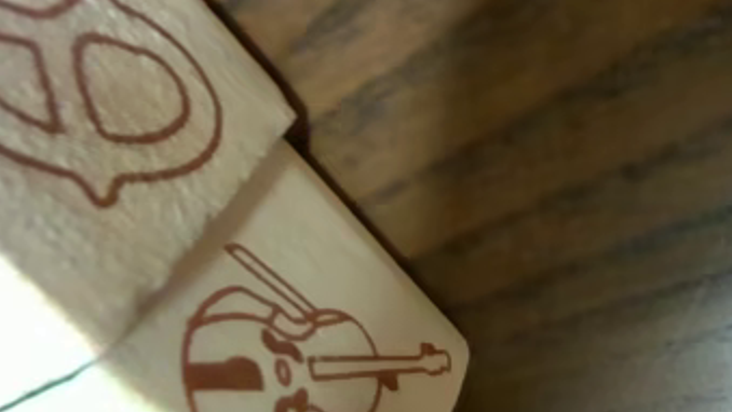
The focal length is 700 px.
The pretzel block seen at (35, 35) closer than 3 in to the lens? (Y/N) Y
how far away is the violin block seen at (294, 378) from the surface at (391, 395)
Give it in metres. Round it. Roughly 0.01 m in a straight line.
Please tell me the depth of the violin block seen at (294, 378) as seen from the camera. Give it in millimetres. It's 56 mm away.
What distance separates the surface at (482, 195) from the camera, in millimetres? 65 mm.
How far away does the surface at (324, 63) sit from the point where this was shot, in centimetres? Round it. The surface at (324, 63) sits about 6 cm away.
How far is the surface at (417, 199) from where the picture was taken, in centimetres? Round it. I'd say 7 cm.
